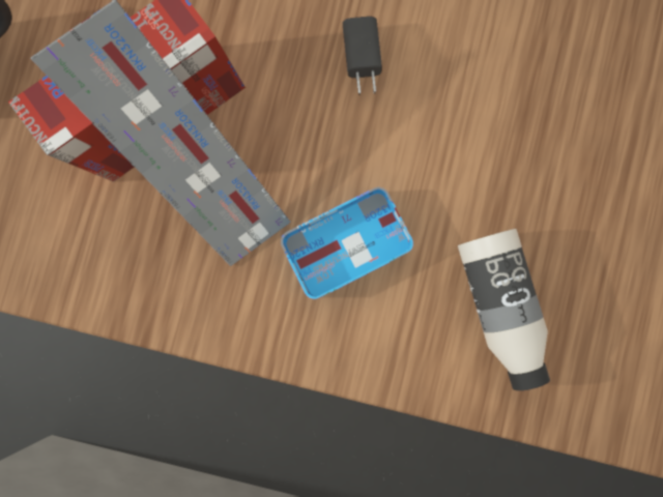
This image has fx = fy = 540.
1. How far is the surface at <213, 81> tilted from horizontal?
Roughly 90°.
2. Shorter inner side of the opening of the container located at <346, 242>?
Roughly 0.05 meters.
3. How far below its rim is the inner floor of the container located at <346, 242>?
Roughly 0.02 meters.
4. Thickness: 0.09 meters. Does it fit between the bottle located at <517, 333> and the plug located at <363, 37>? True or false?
True.
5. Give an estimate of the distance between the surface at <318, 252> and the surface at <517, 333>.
Roughly 0.17 meters.
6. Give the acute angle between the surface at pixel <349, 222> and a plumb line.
Roughly 90°.
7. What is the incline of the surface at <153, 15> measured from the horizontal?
Roughly 0°.
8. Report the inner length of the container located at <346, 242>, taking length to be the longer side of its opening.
Roughly 0.09 meters.
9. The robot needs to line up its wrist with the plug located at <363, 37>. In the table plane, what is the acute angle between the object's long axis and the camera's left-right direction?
Roughly 84°.
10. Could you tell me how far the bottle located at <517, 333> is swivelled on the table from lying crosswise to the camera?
Roughly 74°.
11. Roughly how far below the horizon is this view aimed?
Roughly 85°.
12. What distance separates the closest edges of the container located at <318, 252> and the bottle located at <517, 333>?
Roughly 0.04 meters.
